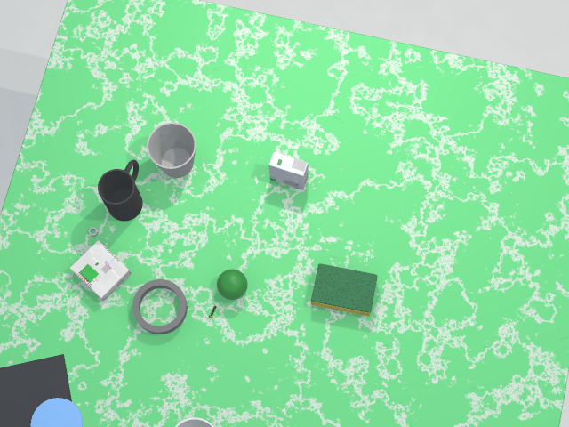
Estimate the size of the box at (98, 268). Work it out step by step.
Physical size ≈ 8.8 cm
Opposite edges: (84, 253), (117, 287)
Size in the image = √((117 − 84)² + (287 − 253)²) = 47 px
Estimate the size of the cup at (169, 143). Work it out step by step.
Physical size ≈ 9.8 cm
Opposite edges: (155, 129), (192, 167)
Size in the image = √((192 − 155)² + (167 − 129)²) = 53 px
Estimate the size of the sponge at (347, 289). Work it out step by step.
Physical size ≈ 10.8 cm
Opposite edges: (315, 283), (373, 295)
Size in the image = √((373 − 315)² + (295 − 283)²) = 59 px
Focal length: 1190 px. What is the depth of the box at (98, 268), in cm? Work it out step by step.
Distance = focal length × physical size / size in the image = 1190 × 8.8 / 47 = 222.8 cm
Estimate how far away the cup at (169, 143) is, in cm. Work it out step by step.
Distance = focal length × physical size / size in the image = 1190 × 9.8 / 53 = 220.0 cm
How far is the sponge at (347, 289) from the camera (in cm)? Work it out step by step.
Distance = focal length × physical size / size in the image = 1190 × 10.8 / 59 = 217.8 cm
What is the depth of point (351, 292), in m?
2.161
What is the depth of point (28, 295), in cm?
220.8
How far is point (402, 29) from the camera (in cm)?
316.7
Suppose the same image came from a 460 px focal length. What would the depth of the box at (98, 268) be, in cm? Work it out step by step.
Distance = focal length × physical size / size in the image = 460 × 8.8 / 47 = 86.1 cm
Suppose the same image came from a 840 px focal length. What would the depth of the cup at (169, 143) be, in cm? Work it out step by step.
Distance = focal length × physical size / size in the image = 840 × 9.8 / 53 = 155.3 cm
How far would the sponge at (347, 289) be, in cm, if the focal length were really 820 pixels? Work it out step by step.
Distance = focal length × physical size / size in the image = 820 × 10.8 / 59 = 150.1 cm
